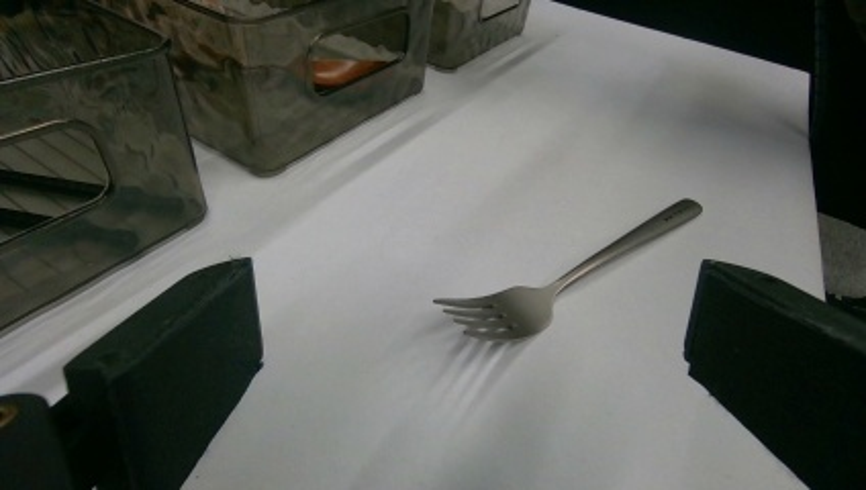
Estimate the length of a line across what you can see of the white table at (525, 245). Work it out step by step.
Actual span ~ 33.2 cm
Endpoints: (162, 245), (818, 245)
Span in the image = 818 - 162 = 656 px
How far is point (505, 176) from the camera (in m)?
0.253
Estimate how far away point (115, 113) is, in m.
0.146
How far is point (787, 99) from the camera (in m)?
0.390
